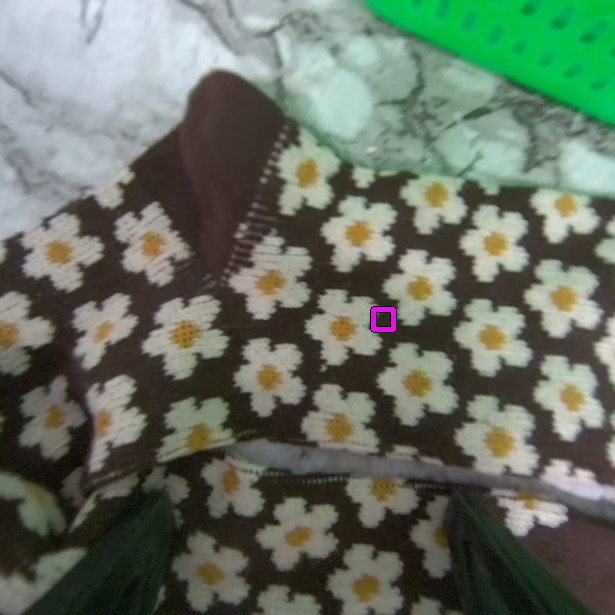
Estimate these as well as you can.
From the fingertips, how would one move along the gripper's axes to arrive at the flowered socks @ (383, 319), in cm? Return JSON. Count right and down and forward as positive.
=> {"right_cm": 2.2, "down_cm": -4.4, "forward_cm": 2.0}
